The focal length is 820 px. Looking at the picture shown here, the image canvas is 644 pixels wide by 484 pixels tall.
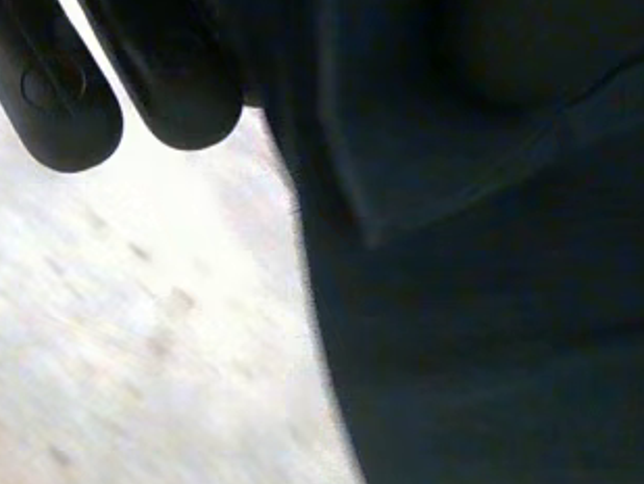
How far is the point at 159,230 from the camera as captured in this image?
0.682 m

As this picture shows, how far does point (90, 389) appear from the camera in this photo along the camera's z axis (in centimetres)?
61.3

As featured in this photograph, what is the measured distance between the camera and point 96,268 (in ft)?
2.195

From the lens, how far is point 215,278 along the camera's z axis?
65.0 centimetres

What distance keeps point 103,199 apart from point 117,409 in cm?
19.5

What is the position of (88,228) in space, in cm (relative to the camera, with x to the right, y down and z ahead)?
(-19.9, -1.2, 69.2)

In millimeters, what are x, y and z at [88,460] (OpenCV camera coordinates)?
(-164, 152, 584)

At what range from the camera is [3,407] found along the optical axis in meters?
0.614

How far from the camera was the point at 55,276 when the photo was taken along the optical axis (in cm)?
67.1

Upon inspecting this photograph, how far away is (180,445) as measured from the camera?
58.3 centimetres

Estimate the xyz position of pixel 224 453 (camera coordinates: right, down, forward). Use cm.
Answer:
(-6.8, 14.4, 57.5)

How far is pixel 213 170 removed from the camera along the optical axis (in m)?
0.708

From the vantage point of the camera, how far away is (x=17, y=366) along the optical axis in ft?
2.070

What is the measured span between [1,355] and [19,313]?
0.036 meters
